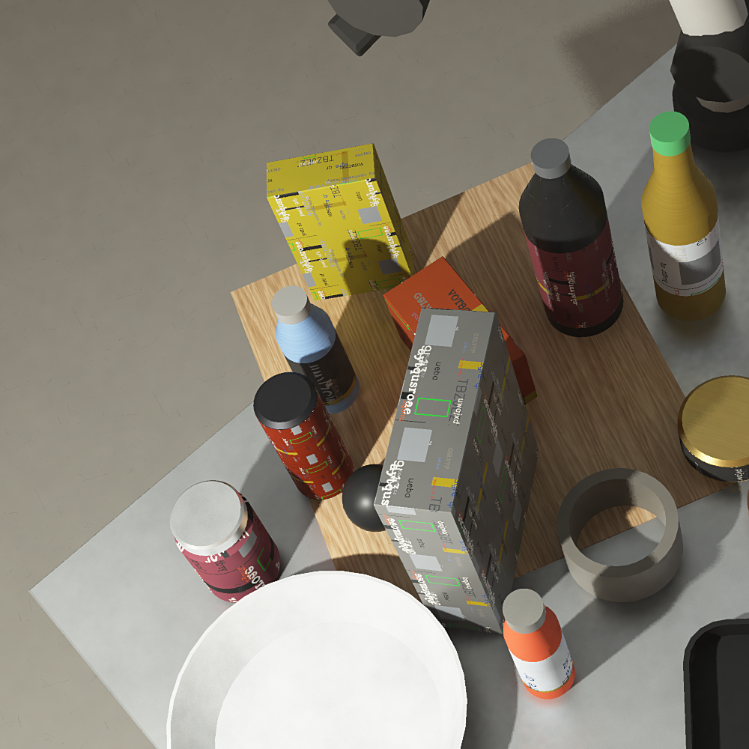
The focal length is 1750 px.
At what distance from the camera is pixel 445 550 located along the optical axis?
50.08 inches

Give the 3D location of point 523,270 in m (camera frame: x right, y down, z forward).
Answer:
(0.134, -0.094, 1.572)

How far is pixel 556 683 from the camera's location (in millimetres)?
1339

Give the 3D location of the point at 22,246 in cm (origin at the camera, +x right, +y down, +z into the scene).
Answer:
(-56.7, -20.5, 280.5)

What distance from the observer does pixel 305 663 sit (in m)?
1.418

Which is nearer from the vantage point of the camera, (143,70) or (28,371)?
(28,371)

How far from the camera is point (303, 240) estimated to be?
1525 mm

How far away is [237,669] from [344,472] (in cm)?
18.9

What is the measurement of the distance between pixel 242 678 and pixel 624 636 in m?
0.311

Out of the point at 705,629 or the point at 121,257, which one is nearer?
the point at 705,629

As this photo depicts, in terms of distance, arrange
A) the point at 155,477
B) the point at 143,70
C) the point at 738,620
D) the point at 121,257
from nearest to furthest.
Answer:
the point at 738,620, the point at 155,477, the point at 121,257, the point at 143,70

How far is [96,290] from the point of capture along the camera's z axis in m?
2.725

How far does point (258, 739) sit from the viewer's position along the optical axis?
1.394m

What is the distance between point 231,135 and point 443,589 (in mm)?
1610

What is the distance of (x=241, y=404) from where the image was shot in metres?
2.554

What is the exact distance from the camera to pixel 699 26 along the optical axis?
4.854 ft

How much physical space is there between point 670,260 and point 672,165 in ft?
0.365
